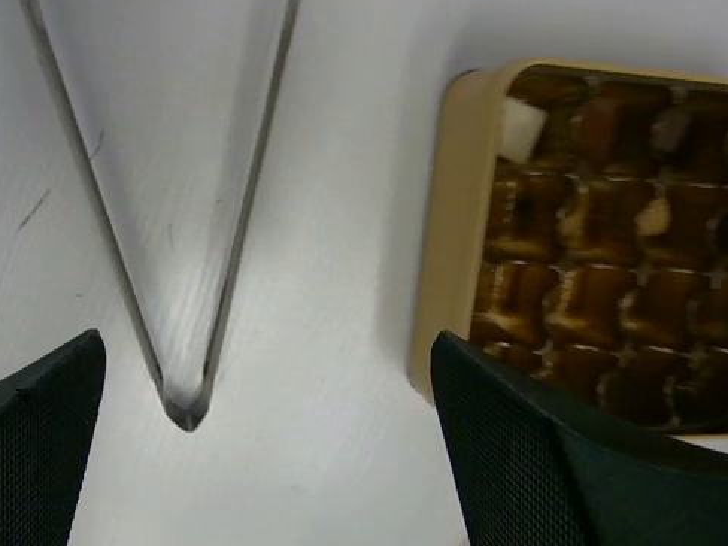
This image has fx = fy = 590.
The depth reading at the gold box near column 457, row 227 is 28 cm.
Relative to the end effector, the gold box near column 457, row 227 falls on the right.
